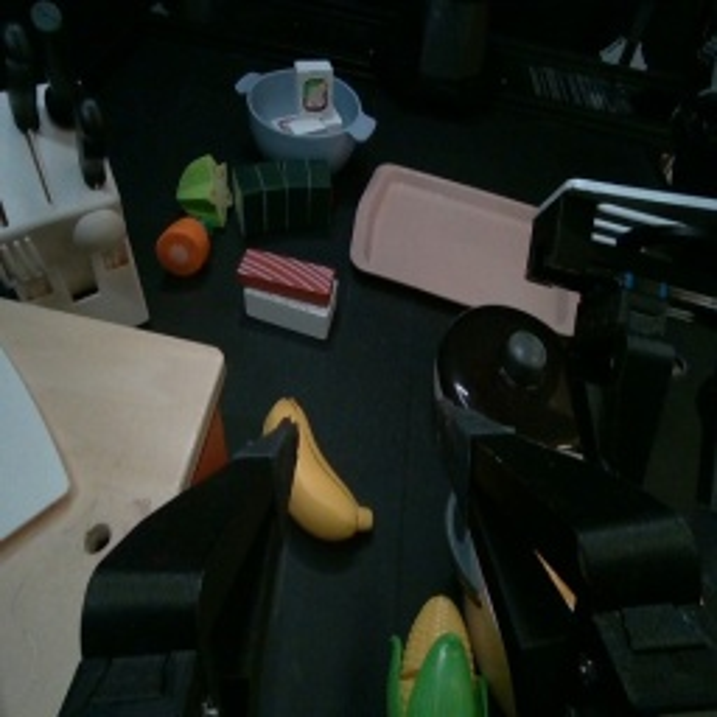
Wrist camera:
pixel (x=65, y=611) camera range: 16 centimetres
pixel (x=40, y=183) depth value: 27 centimetres
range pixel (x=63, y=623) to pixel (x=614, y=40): 92 centimetres
